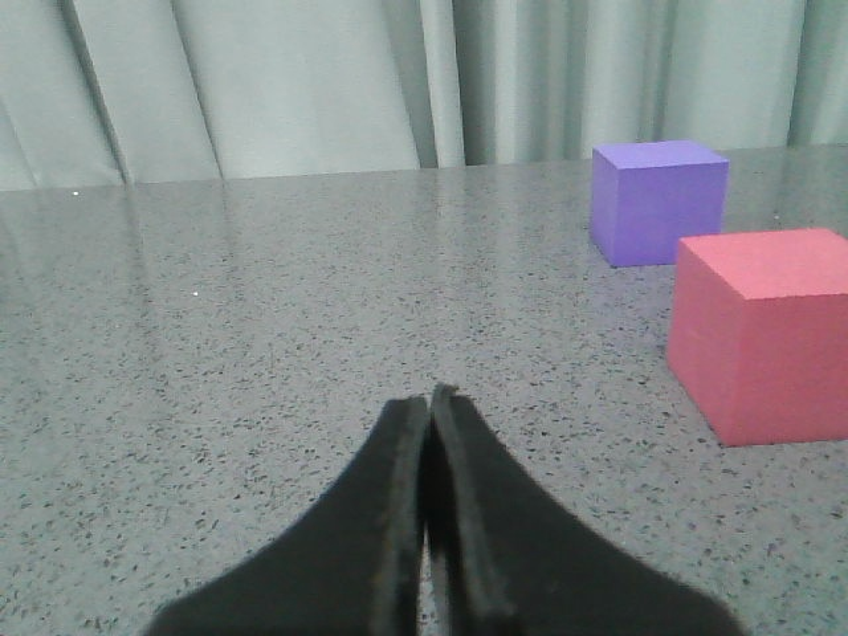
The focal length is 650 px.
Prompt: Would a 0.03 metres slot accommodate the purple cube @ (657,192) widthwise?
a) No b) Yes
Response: a

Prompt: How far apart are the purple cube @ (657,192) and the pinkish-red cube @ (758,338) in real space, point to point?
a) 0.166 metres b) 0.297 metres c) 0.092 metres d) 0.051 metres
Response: a

